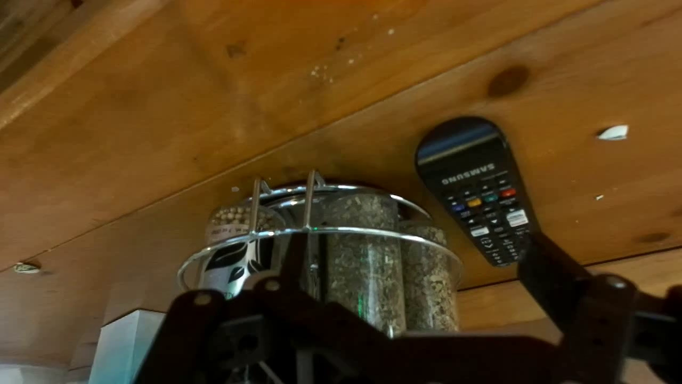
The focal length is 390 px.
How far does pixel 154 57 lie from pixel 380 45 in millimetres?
82

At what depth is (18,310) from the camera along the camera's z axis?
0.395 meters

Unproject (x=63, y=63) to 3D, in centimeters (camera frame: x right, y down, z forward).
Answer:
(-10.2, -4.8, 14.2)

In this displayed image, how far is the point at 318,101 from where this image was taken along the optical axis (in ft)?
0.542

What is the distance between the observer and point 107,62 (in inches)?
5.60

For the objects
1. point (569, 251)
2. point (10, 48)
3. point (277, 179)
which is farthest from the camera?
point (569, 251)

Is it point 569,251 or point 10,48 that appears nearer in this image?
point 10,48

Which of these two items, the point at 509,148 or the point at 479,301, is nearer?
the point at 509,148

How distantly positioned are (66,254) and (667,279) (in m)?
0.477

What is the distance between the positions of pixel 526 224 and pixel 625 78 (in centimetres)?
9.8

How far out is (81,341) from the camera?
20.40 inches

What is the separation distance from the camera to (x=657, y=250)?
340 millimetres

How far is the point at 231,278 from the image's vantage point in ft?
0.628

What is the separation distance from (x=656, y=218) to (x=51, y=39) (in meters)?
0.366

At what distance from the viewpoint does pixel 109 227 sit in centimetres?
25.2

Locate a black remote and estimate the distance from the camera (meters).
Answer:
(471,181), 0.193 meters

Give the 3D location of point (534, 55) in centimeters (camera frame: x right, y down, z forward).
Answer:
(7.3, -5.4, 15.0)

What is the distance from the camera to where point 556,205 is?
0.258 meters
